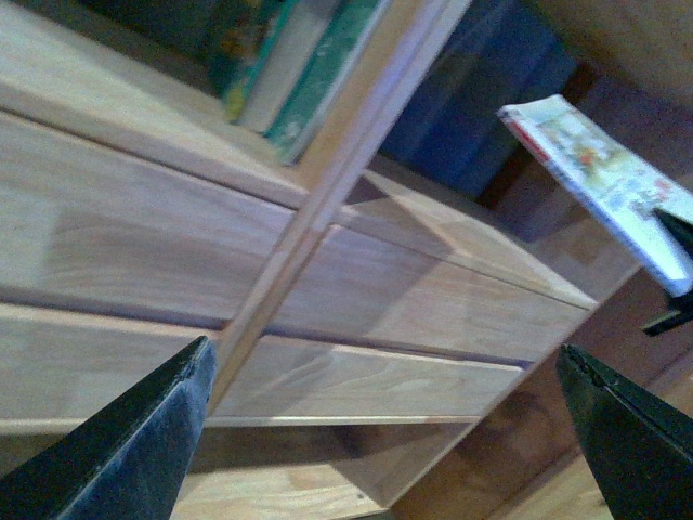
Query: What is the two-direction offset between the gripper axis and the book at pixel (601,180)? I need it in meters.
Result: right 0.206, down 0.048
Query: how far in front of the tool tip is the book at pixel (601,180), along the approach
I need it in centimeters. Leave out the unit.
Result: 27.0
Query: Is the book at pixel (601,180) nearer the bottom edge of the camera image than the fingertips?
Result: no
